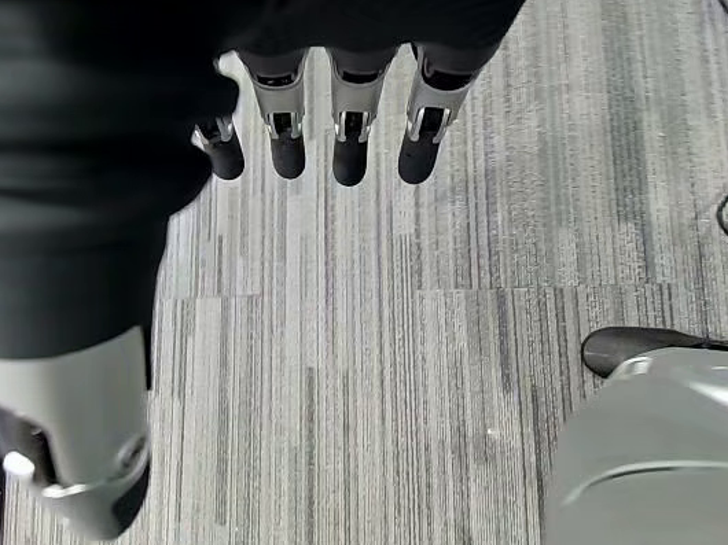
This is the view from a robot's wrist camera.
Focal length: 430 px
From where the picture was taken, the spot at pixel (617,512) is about 16.3 centimetres away.
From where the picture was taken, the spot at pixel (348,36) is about 8.7 centimetres away.
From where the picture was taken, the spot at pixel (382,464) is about 64.8 centimetres away.
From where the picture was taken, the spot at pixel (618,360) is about 50.3 centimetres away.
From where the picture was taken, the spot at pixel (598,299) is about 55.6 centimetres away.
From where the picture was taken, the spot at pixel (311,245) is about 74.3 centimetres away.
